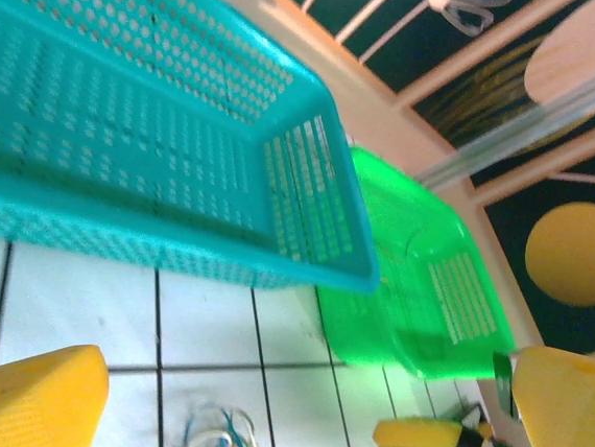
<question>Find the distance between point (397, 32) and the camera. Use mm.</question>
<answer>561 millimetres</answer>
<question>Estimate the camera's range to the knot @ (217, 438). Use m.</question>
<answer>0.301 metres</answer>
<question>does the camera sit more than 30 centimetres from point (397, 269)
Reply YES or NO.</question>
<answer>YES</answer>
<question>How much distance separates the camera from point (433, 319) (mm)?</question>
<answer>660 millimetres</answer>
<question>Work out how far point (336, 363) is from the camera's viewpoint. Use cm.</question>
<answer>43.8 centimetres</answer>
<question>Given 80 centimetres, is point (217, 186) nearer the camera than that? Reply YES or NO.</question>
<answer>YES</answer>
